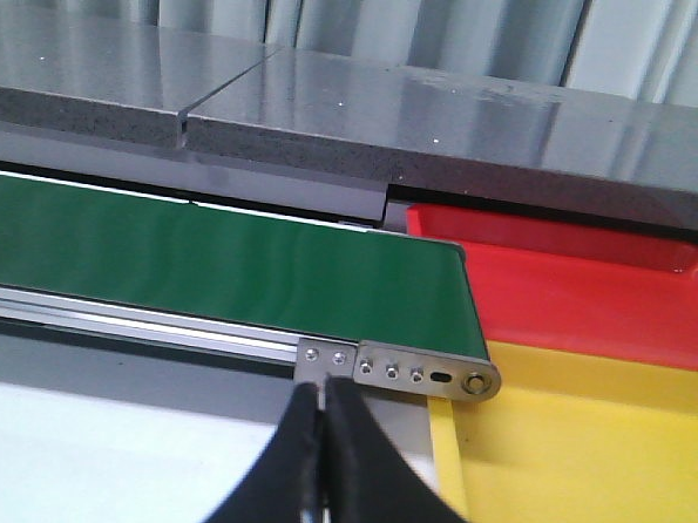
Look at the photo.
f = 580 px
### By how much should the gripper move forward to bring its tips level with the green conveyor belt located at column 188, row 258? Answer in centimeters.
26.1

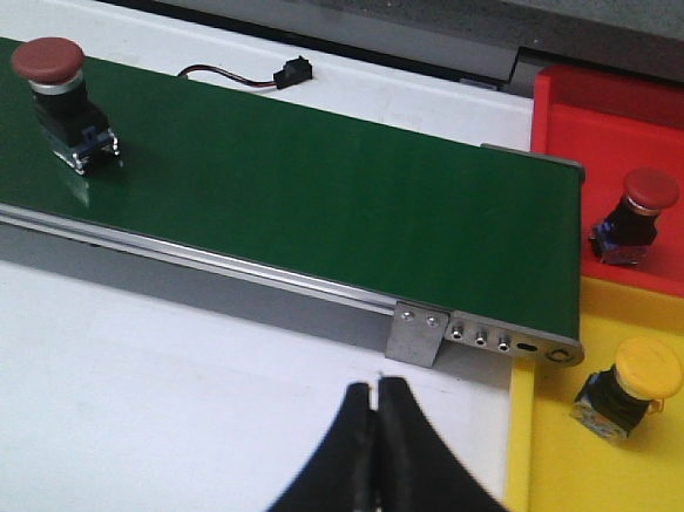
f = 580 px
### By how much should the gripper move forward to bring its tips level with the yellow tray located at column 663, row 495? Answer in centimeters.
18.8

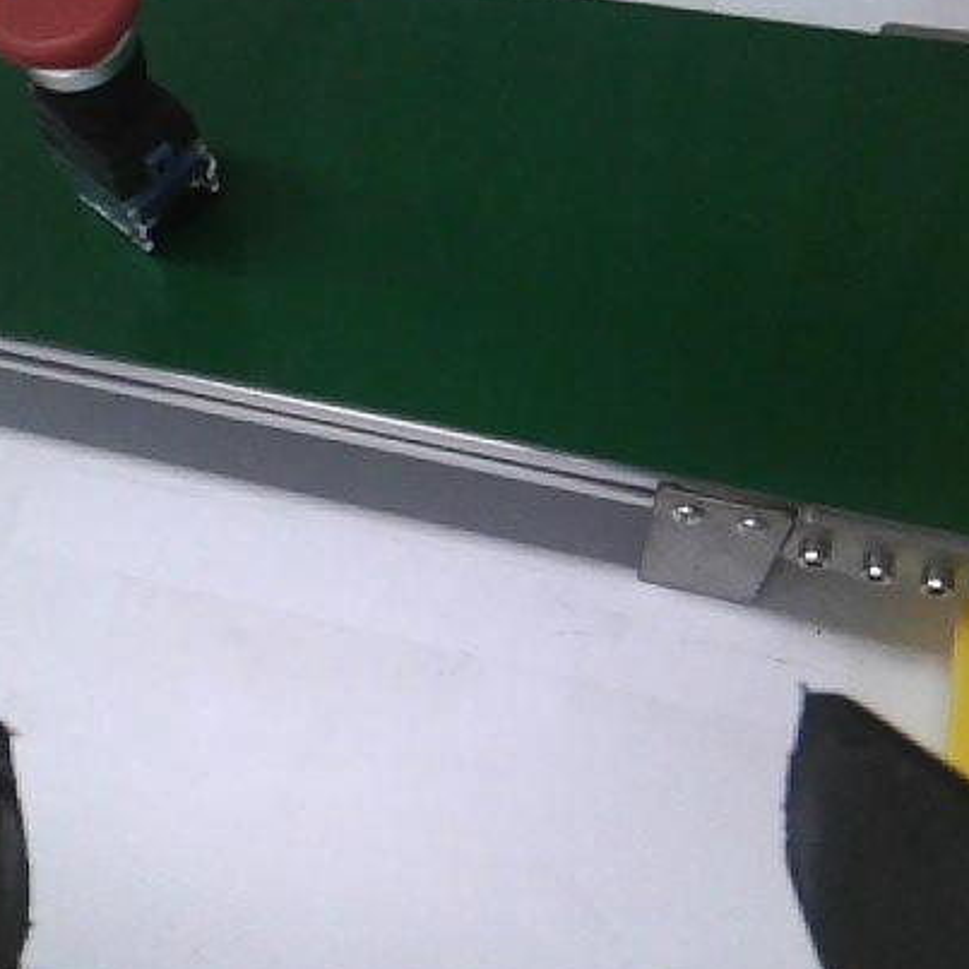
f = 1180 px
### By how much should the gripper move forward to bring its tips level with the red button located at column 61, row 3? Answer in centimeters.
19.2

